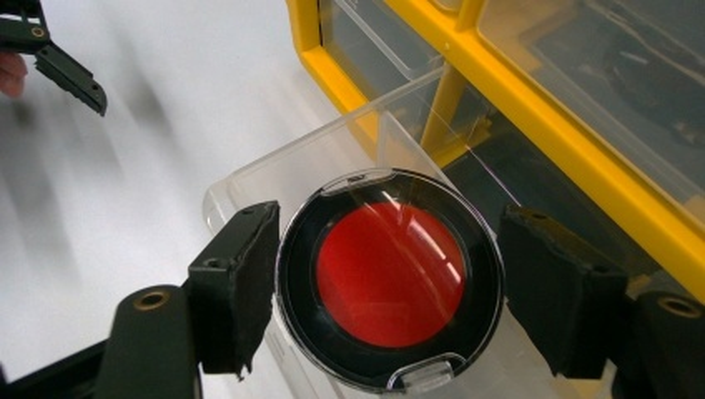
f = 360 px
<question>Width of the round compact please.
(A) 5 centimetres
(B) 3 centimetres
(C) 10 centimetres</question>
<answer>A</answer>
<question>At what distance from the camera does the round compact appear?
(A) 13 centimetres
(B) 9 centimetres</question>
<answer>B</answer>
